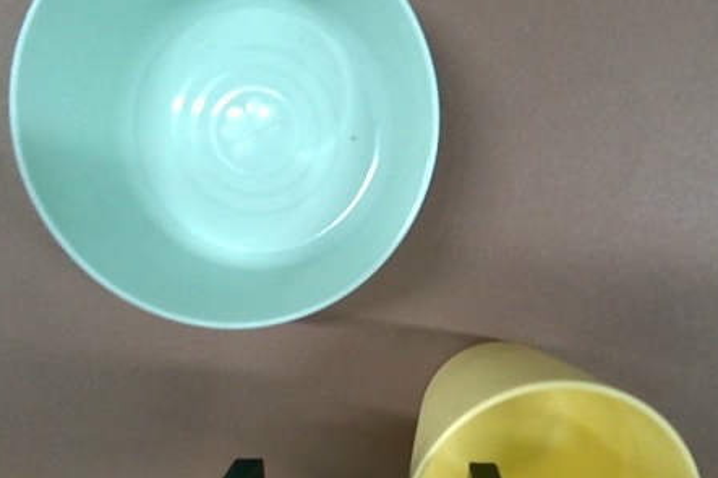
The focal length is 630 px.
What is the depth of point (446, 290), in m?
0.230
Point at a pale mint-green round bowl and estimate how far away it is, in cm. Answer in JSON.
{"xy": [224, 86], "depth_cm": 21.6}
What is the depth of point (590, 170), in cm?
22.5
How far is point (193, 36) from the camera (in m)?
0.212
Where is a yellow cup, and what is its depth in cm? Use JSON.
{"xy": [598, 470], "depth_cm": 20.8}
